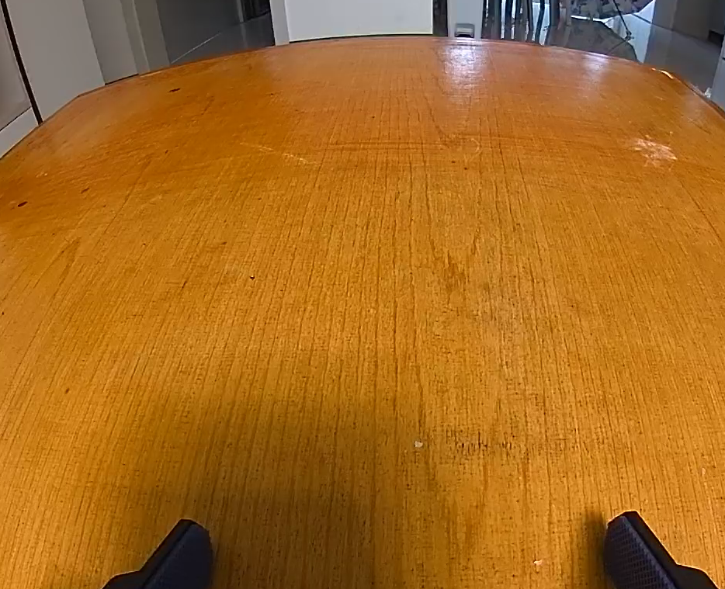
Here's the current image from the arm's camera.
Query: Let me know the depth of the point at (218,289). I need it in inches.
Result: 7.4 inches.
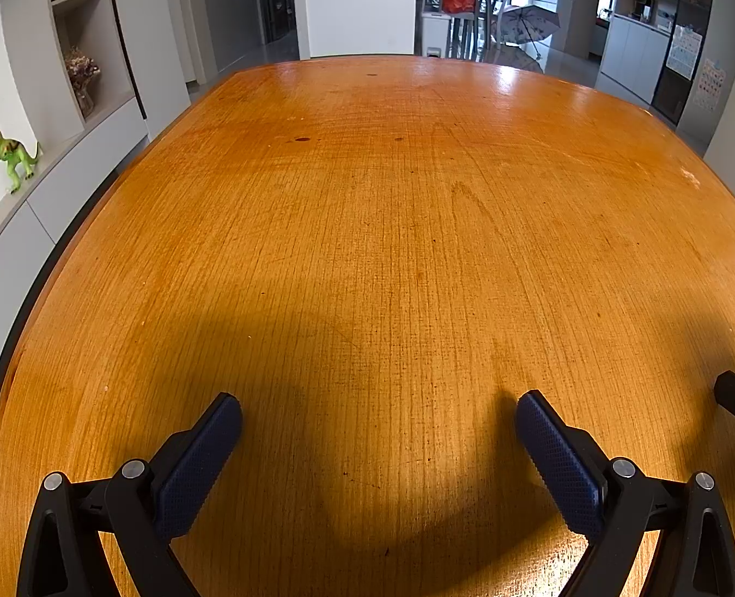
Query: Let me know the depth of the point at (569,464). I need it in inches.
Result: 2.6 inches.
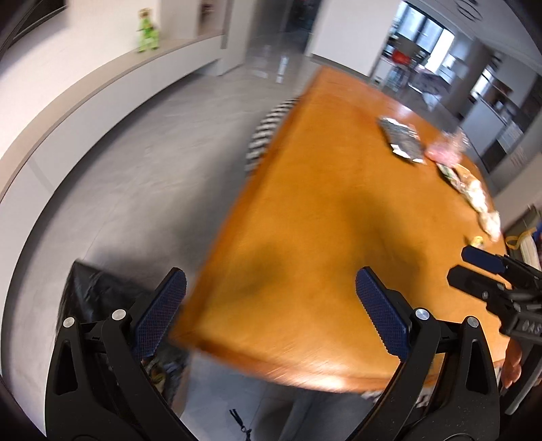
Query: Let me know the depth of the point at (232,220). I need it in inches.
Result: 7.8 inches.
